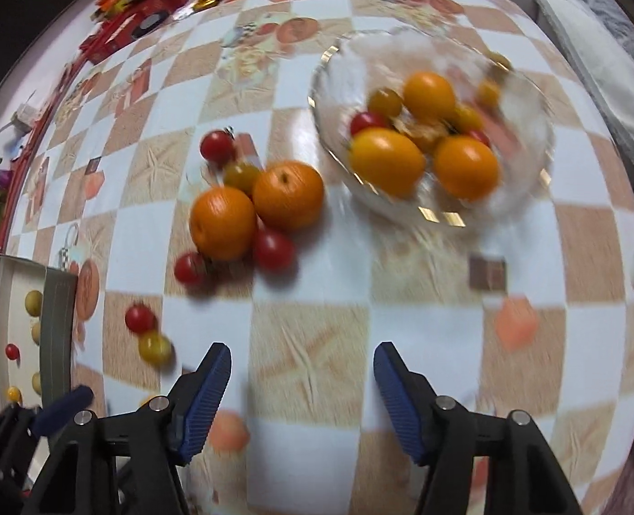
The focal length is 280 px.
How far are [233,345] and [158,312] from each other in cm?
5.8

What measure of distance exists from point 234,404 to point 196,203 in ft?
0.361

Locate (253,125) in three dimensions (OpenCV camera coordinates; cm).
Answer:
(-4.2, -9.1, 17.5)

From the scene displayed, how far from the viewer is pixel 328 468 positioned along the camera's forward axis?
118 mm

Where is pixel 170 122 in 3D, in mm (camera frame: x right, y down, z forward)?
(-121, -117, 193)

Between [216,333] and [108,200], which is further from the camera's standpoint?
[108,200]

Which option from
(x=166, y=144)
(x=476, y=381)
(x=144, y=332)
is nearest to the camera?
(x=476, y=381)

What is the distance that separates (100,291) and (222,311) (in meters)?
0.116

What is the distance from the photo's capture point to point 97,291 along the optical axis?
0.168 meters

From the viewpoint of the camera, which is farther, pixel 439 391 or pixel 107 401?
pixel 107 401

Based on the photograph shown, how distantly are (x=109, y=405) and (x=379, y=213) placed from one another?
0.233m

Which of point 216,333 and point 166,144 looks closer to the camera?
point 216,333

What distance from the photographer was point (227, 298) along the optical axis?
0.489 feet

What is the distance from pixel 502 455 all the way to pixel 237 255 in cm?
14.0

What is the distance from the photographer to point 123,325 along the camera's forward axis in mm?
157

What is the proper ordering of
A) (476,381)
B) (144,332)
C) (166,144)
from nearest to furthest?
1. (476,381)
2. (144,332)
3. (166,144)

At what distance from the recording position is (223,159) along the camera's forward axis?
0.166 m

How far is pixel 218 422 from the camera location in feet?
0.438

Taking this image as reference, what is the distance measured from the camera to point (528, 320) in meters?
0.119

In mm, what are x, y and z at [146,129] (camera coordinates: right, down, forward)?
(-149, -118, 197)

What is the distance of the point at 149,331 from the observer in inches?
5.72

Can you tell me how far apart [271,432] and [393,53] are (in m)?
0.230

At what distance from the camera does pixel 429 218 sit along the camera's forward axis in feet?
0.307
